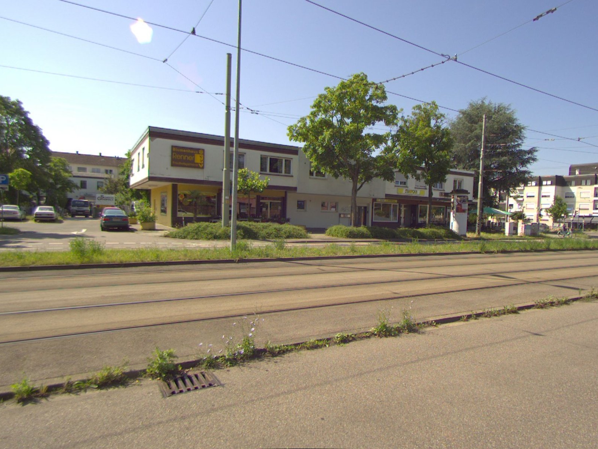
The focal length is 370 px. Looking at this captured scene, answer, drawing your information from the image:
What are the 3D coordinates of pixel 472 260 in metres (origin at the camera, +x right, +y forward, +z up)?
(6.41, 13.45, -1.28)

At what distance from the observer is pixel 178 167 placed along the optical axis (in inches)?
1070

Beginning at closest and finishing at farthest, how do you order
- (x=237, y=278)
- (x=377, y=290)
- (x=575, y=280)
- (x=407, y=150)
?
(x=377, y=290) < (x=237, y=278) < (x=575, y=280) < (x=407, y=150)

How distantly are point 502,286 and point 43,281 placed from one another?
998 centimetres

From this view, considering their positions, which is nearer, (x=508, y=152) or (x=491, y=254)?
(x=491, y=254)

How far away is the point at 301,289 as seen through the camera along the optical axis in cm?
753

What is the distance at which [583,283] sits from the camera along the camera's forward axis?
9303 millimetres

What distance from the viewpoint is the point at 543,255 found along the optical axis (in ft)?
52.6

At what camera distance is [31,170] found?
144 ft

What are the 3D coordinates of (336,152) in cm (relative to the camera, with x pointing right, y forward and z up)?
(267, 2591, 490)

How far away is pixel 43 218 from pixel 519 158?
58405 millimetres

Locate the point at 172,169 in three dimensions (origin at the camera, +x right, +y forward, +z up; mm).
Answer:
(-9191, 26990, 3850)

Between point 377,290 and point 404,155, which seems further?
point 404,155

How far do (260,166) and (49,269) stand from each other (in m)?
23.2

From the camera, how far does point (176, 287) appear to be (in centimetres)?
723

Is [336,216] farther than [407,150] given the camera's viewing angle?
Yes

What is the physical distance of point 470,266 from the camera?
38.8 feet

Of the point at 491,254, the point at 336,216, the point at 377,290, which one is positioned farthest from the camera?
the point at 336,216

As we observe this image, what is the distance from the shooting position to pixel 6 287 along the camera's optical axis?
6.91 metres

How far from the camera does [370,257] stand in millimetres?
13208

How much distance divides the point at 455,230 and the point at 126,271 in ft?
97.9

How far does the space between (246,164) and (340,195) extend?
36.0 feet

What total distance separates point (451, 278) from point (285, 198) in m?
25.0
